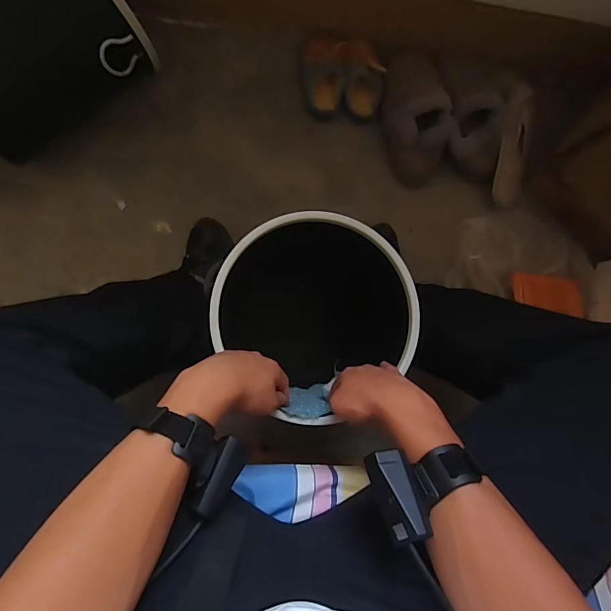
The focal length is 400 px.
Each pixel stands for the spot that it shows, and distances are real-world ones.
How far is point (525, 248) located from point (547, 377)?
0.504 m

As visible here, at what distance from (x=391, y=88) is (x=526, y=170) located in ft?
1.114

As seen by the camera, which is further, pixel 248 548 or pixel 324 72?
pixel 324 72

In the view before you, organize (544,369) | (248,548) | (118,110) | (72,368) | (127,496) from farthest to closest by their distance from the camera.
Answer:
(118,110), (544,369), (72,368), (248,548), (127,496)

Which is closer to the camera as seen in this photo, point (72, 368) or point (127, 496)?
point (127, 496)

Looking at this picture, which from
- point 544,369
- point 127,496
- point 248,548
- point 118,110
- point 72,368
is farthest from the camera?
point 118,110

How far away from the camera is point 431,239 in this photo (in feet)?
2.770

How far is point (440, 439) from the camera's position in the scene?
357 millimetres

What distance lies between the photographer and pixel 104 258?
0.779 m

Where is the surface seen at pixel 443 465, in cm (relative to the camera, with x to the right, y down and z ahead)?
(11.5, 13.4, 33.7)

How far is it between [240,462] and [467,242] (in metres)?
0.667

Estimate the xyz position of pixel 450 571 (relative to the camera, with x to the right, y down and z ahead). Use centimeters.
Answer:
(11.1, 20.3, 30.8)

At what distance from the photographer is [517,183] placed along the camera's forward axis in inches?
33.90

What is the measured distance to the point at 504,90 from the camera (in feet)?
2.675

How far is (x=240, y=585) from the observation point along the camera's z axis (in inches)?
12.27

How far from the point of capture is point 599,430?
1.293 ft

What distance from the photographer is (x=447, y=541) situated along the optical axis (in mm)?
316

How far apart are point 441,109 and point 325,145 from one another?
0.778 ft

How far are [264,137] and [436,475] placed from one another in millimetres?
736

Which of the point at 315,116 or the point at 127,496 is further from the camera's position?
the point at 315,116

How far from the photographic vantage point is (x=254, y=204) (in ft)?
2.799

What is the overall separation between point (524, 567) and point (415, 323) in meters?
0.294

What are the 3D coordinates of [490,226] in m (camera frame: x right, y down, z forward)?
(0.390, -0.166, 0.850)
